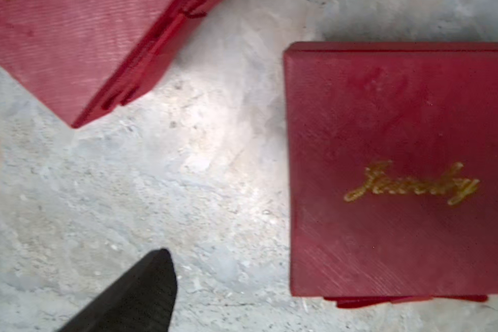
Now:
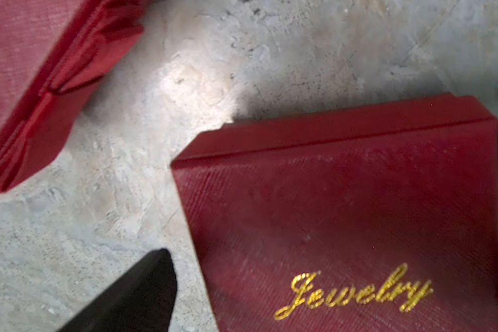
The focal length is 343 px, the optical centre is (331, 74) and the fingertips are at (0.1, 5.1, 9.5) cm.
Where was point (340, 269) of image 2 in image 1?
[407, 161]
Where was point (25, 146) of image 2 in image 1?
[150, 63]
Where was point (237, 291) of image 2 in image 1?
[319, 170]
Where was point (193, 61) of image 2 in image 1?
[272, 12]
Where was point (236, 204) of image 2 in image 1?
[335, 92]
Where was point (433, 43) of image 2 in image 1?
[473, 3]
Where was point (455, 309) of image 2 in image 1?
[492, 209]
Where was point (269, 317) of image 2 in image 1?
[341, 197]
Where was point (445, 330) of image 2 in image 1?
[481, 227]
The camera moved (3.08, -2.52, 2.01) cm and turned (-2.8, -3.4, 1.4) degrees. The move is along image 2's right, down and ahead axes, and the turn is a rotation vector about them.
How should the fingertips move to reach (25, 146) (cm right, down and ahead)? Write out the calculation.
Match in image 1: (150, 63)
Lens distortion: small
Corrected for the turn = (150, 63) rotated by (2.8, 3.4, -1.4) degrees = (174, 51)
Disparity in x = 174 - 25 = 149 px
Pixels from centre = 174 - 331 = -157 px
Depth = (focal length * move right - pixels from centre * move ahead) / disparity = (343 * 3.08 - (-157) * 2.01) / 149 = (1056.44 - (-315.57)) / 149 = 1372.01 / 149 = 9.2 cm
Right of the camera = (x - centre x) * depth / focal length = (25 - 331) * 9.2 / 343 = -8.2 cm
Down from the camera = (y - centre y) * depth / focal length = (146 - 74) * 9.2 / 343 = 1.9 cm
From the fingertips = (right, down, depth) - fingertips = (-8.2, 1.9, 9.2) - (0.1, 5.1, 9.5) = (-8.3, -3.2, -0.3) cm
Between the fingers? no
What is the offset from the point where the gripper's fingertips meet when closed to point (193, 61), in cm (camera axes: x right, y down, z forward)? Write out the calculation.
Match in image 1: (272, 12)
Lens distortion: small
Corrected for the turn = (272, 12) rotated by (2.8, 3.4, -1.4) degrees = (291, -4)
Disparity in x = 291 - 193 = 98 px
Pixels from centre = 291 - 331 = -40 px
Depth = (focal length * move right - pixels from centre * move ahead) / disparity = (343 * 3.08 - (-40) * 2.01) / 98 = (1056.44 - (-80.4)) / 98 = 1136.84 / 98 = 11.6 cm
Right of the camera = (x - centre x) * depth / focal length = (193 - 331) * 11.6 / 343 = -4.7 cm
Down from the camera = (y - centre y) * depth / focal length = (61 - 74) * 11.6 / 343 = -0.4 cm
From the fingertips = (right, down, depth) - fingertips = (-4.7, -0.4, 11.6) - (0.1, 5.1, 9.5) = (-4.8, -5.5, 2.1) cm
Between the fingers? no
